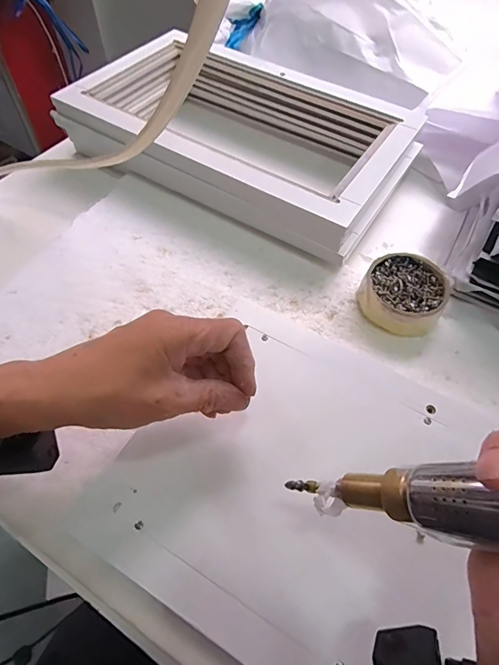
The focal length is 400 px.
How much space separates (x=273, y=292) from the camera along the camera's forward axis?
17.38 inches

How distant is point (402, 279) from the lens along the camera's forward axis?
0.420 meters

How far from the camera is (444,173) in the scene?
56.7 cm

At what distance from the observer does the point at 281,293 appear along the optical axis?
441mm

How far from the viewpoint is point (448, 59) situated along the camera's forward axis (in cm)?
59.4

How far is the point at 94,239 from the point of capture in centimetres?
46.8

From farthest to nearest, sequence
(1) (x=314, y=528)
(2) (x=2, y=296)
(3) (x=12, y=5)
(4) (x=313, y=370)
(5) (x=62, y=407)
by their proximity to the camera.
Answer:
(3) (x=12, y=5) > (2) (x=2, y=296) > (4) (x=313, y=370) > (1) (x=314, y=528) > (5) (x=62, y=407)

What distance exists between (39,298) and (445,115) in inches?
22.90

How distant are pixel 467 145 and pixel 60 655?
0.805m

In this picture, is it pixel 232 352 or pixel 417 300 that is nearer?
pixel 232 352

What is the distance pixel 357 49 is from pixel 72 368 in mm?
634

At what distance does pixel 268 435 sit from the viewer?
334 mm

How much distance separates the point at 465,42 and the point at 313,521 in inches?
28.50

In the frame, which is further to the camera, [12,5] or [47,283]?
[12,5]

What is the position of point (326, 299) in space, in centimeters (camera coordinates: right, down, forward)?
(8.6, -3.7, 43.9)

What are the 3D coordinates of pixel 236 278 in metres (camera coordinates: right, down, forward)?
(-0.015, -0.062, 0.449)

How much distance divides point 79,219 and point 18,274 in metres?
0.098

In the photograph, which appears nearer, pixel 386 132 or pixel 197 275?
pixel 197 275

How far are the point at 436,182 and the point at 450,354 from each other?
0.302m

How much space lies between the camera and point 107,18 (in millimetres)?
1292

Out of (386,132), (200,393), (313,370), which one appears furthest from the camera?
(386,132)

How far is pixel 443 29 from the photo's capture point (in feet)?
1.995

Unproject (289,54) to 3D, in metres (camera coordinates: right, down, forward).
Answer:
(0.061, -0.431, 0.615)
